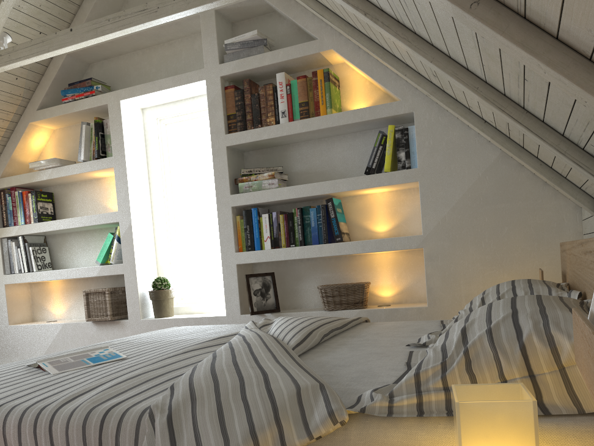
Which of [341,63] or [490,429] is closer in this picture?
[490,429]

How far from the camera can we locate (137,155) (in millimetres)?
3431

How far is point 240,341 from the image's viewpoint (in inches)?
56.0

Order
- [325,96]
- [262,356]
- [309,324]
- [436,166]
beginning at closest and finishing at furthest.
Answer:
[262,356]
[309,324]
[436,166]
[325,96]

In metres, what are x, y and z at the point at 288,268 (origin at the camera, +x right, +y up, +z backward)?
(-0.05, -0.27, -3.10)

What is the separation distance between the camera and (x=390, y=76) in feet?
8.91

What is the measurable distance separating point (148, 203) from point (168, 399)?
2618 mm

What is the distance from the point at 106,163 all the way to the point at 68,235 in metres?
0.72

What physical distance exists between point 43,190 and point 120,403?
3.20 m

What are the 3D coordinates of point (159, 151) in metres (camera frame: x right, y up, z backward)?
(-0.89, 0.45, -3.56)

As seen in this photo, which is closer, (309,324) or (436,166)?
(309,324)

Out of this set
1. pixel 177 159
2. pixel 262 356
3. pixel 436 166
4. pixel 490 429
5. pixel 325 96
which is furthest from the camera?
pixel 177 159

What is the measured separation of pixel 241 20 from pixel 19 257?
2.13 metres

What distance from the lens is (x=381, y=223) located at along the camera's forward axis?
2.90m

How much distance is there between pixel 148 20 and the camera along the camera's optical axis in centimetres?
262

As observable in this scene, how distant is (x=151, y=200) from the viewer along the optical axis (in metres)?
3.49

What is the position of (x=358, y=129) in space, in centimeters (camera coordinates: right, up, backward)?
(32, 49, -291)

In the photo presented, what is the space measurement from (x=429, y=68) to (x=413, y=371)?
51.5 inches

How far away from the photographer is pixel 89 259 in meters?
3.67

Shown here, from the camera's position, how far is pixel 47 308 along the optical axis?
12.5 ft

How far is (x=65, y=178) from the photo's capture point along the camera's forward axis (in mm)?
3573

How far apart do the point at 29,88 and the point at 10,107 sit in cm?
17
